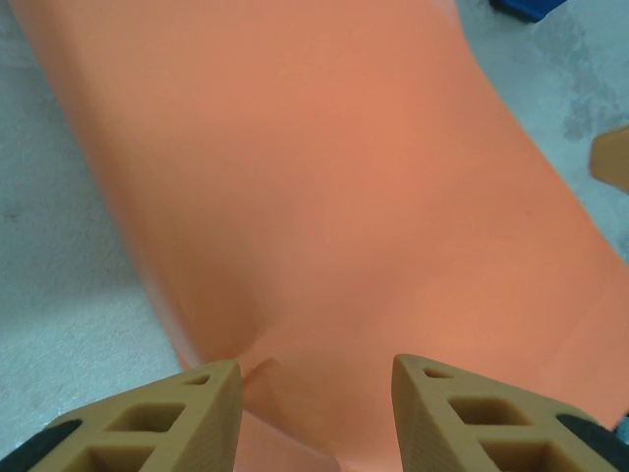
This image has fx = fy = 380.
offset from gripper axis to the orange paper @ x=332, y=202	right: 0.006 m, then up: 0.026 m
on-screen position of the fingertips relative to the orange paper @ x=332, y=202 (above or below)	below
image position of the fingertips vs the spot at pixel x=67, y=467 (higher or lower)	higher
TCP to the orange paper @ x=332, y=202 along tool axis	0.047 m
